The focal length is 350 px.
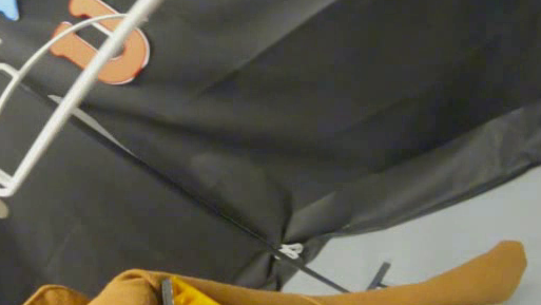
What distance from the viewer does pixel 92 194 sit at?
883 mm

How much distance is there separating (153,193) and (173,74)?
41.0cm

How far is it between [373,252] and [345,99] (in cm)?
73.3

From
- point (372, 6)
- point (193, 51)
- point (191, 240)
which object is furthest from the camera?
point (191, 240)

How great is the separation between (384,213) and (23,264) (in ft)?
4.449

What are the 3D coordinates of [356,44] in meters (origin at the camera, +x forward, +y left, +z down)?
(0.723, -0.212, -0.265)

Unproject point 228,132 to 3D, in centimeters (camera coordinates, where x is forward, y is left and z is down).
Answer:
(94.0, 11.6, -6.3)

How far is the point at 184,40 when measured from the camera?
74.3cm

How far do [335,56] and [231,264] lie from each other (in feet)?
2.939

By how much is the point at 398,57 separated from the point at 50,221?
1.110 m

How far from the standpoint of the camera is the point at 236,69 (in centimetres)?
79.1

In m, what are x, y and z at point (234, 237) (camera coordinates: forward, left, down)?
(1.160, 0.114, 0.339)

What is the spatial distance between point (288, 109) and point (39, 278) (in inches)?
43.35

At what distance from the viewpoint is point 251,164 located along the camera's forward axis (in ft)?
3.460

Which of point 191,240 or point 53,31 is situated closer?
point 53,31

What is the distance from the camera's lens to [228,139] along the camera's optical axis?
967mm

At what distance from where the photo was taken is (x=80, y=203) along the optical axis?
34.59 inches

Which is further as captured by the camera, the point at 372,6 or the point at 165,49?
the point at 165,49

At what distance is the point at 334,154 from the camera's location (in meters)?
1.000

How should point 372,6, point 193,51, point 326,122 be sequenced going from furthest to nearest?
point 326,122 → point 193,51 → point 372,6

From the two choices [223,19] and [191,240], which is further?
[191,240]

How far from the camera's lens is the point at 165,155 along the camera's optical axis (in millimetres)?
1045

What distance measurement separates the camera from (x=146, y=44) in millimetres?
754
